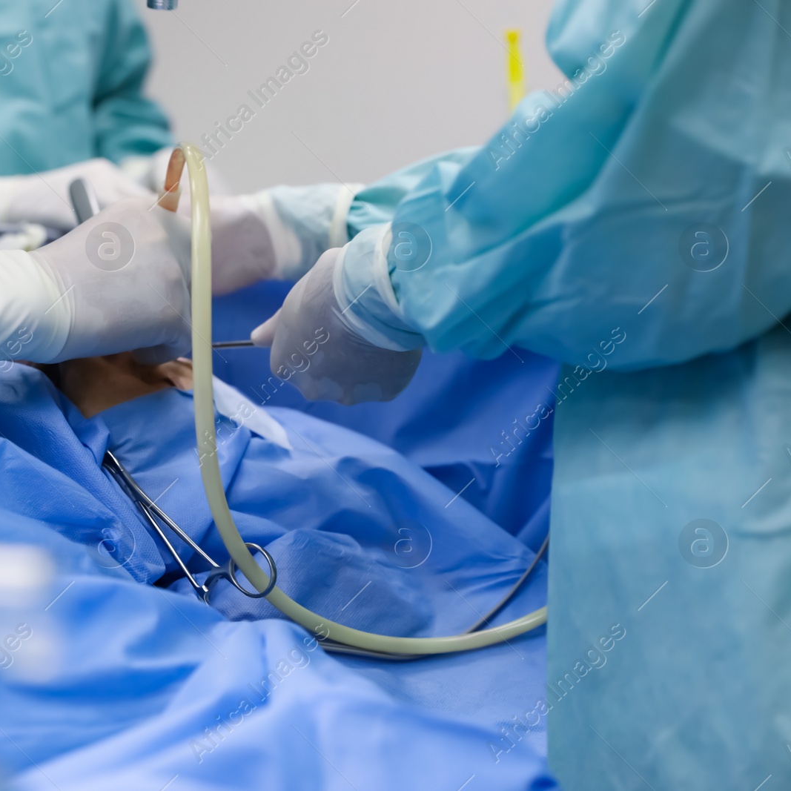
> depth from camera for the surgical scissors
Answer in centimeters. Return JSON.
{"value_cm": 83.6}
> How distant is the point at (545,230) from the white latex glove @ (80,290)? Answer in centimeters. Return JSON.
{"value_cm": 35.4}
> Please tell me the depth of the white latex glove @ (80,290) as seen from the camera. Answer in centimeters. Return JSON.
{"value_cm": 86.1}
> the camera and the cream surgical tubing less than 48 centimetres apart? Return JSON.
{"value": false}
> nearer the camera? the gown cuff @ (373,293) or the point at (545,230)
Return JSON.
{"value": "point at (545,230)"}
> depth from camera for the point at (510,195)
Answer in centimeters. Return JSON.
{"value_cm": 64.3}
